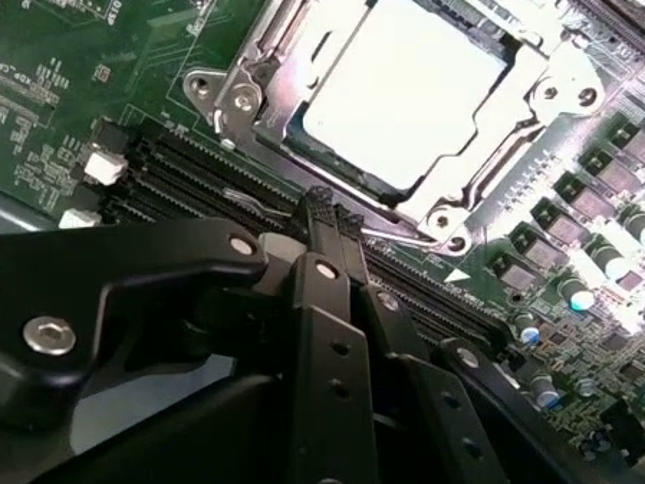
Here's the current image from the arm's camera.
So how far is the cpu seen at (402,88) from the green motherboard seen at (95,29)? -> 8.5 centimeters
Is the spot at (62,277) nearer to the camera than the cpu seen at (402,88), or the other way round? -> the spot at (62,277)
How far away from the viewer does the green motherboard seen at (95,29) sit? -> 15.3 centimeters
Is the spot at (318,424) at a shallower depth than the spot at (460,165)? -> yes
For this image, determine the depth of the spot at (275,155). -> 16.9 centimeters
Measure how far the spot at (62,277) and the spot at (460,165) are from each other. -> 12.1 centimeters
